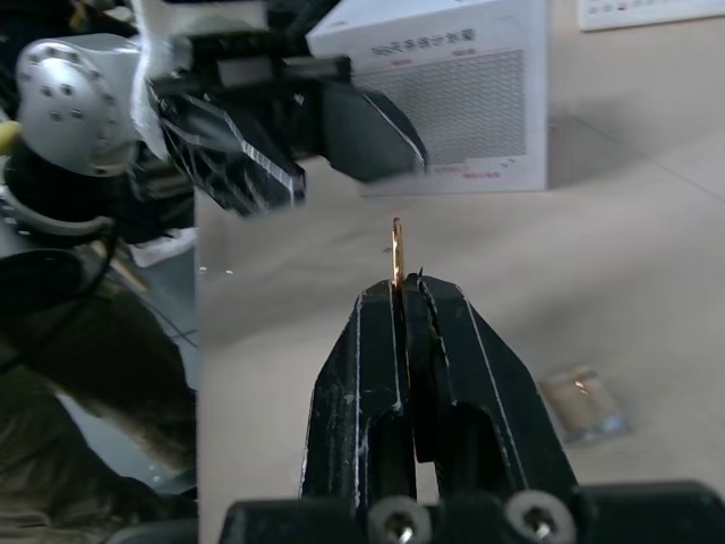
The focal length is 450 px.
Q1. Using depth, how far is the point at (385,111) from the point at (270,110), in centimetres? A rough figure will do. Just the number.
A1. 4

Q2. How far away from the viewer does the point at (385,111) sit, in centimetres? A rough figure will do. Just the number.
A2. 15

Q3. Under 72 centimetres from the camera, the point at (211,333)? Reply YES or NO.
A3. YES

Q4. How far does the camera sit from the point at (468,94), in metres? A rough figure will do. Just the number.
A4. 0.31

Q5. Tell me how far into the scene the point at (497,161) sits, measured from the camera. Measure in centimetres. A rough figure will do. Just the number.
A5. 33

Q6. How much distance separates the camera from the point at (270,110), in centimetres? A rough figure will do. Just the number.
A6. 16

